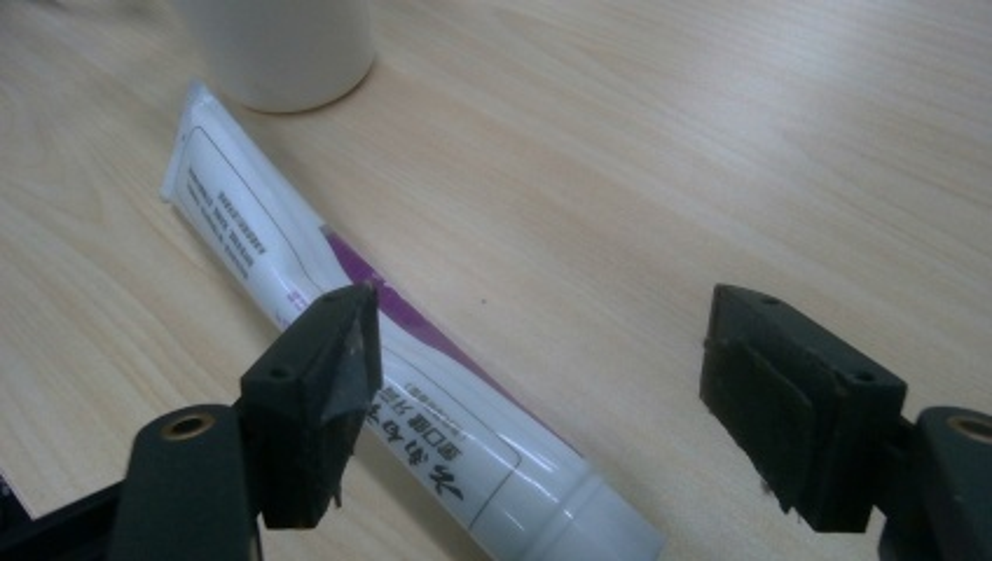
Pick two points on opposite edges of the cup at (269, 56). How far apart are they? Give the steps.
True span ≈ 6.3 cm
Opposite edges: (204, 56), (373, 56)
Apparent span = 373 − 204 = 169 px
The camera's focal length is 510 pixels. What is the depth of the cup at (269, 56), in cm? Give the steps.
Depth = focal length × true span ÷ apparent span = 510 × 6.3 ÷ 169 = 19.0 cm
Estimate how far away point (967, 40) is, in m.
0.229
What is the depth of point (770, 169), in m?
0.191
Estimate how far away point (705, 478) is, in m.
0.134
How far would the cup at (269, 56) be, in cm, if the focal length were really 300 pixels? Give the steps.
Depth = focal length × true span ÷ apparent span = 300 × 6.3 ÷ 169 = 11.2 cm
